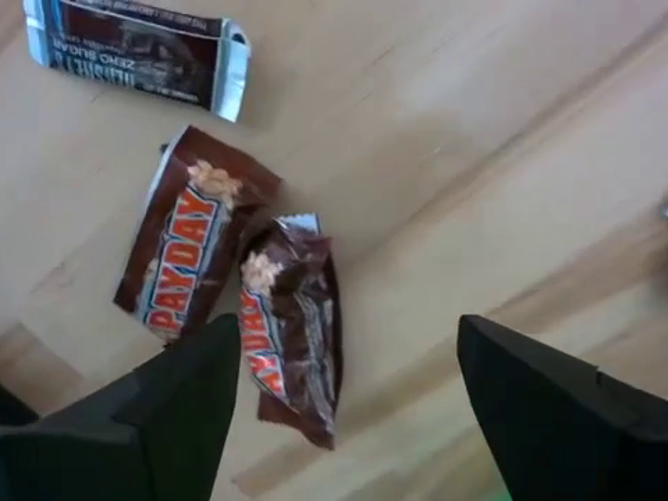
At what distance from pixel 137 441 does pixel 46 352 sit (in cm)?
17.7

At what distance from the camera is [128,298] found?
0.531 feet

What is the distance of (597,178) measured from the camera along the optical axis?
6.92 inches

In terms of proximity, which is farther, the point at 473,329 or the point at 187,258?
the point at 187,258

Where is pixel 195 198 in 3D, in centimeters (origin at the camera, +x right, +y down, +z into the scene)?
(-4.8, -1.8, 15.3)

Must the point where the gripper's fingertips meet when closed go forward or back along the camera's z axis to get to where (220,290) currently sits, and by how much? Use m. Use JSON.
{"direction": "forward", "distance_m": 0.060}

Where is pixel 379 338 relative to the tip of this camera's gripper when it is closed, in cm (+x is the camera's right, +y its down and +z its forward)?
(1.5, 1.8, 8.7)

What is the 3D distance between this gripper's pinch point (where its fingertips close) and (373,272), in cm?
7.8

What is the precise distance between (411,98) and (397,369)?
0.376 feet

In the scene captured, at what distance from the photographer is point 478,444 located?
218 millimetres

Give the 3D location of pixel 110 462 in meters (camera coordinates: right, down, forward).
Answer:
(-0.025, 0.024, 0.049)

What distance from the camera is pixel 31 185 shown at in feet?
0.558

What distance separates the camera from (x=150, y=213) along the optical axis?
150 mm

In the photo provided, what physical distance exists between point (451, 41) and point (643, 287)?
0.421 ft

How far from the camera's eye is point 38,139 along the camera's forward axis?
0.540 ft

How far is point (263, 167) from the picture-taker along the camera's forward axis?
17.0 cm

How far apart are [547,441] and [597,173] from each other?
0.440 feet

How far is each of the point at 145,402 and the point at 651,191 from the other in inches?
7.61

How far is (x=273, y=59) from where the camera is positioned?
15.8 cm

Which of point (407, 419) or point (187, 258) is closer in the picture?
point (187, 258)

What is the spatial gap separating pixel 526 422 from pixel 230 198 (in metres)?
0.113

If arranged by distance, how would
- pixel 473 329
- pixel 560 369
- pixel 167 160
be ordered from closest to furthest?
pixel 560 369, pixel 473 329, pixel 167 160

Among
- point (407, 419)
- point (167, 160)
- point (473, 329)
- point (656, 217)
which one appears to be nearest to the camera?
point (473, 329)

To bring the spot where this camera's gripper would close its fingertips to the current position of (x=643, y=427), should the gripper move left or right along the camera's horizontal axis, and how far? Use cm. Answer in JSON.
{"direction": "right", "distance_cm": 3.5}

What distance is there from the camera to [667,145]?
0.172 metres

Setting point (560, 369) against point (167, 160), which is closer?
point (560, 369)

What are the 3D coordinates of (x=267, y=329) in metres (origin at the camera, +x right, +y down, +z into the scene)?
(-0.025, 0.030, 0.170)
